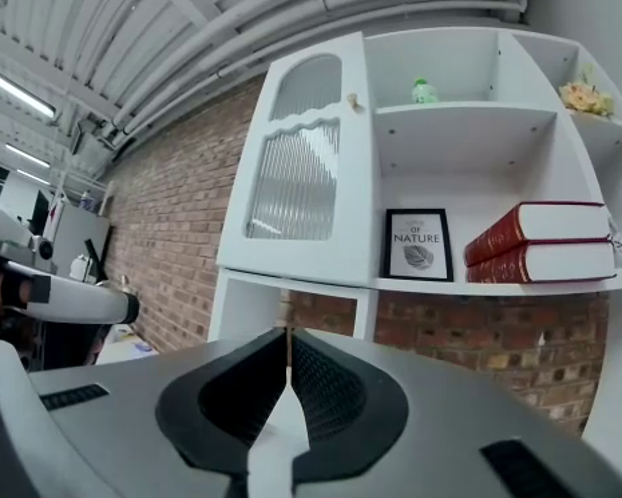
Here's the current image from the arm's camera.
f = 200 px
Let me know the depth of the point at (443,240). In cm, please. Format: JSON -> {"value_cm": 44.0}
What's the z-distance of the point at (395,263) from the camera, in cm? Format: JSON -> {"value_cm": 45.7}
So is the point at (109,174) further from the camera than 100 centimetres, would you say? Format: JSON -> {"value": true}
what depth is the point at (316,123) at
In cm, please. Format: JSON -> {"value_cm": 36.6}
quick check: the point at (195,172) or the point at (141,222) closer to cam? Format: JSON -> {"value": "point at (195,172)"}
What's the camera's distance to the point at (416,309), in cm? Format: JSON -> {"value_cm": 50.8}
